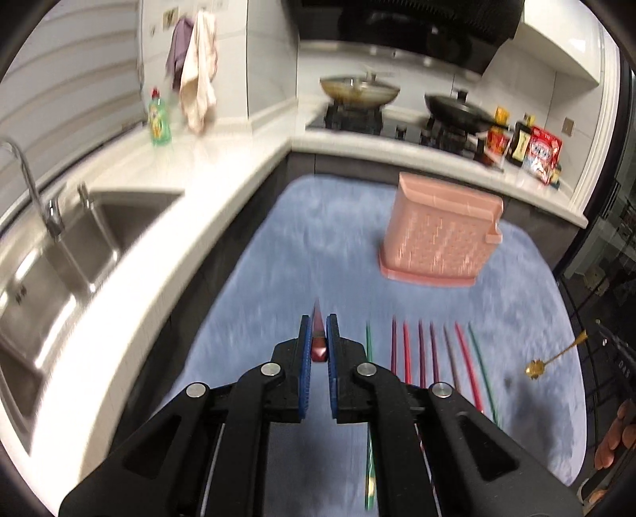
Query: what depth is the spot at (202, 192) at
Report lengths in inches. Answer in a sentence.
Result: It's roughly 16.9 inches from the lens.
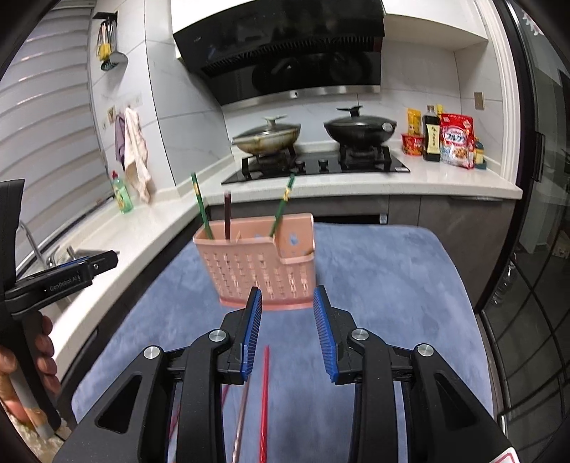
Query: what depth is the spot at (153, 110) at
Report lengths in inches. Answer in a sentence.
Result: It's roughly 25.5 inches from the lens.
